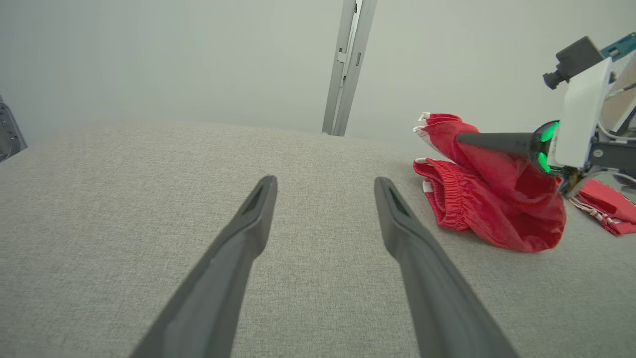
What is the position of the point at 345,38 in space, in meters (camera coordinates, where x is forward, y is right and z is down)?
(0.682, 0.076, -0.375)

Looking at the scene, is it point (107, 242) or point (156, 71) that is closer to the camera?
point (107, 242)

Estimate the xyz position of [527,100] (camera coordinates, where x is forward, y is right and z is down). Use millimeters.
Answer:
(813, 723, -240)

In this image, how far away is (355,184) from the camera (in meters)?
0.340

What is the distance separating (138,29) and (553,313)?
3.181ft

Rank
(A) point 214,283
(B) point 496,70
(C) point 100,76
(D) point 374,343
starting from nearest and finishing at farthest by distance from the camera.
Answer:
(A) point 214,283 < (D) point 374,343 < (C) point 100,76 < (B) point 496,70

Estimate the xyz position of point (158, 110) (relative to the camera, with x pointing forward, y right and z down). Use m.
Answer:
(0.749, -0.499, -0.189)

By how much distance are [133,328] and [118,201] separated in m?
0.144

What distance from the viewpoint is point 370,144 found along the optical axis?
482mm

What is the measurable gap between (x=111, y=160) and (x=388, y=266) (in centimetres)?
36.5

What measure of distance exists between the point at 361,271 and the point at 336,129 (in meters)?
0.639

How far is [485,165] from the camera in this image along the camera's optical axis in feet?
0.897

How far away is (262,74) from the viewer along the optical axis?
0.718 meters

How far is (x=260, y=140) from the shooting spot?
415 millimetres

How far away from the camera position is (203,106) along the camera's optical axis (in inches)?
29.70

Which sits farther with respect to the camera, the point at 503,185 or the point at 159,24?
the point at 159,24

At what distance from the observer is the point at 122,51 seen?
2.142 ft

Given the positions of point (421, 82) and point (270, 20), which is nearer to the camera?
point (270, 20)

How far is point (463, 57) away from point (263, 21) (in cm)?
59.4

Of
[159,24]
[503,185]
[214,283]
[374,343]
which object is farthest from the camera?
[159,24]

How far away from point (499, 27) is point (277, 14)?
633mm

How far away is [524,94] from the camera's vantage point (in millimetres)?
800

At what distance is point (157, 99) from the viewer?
732 mm
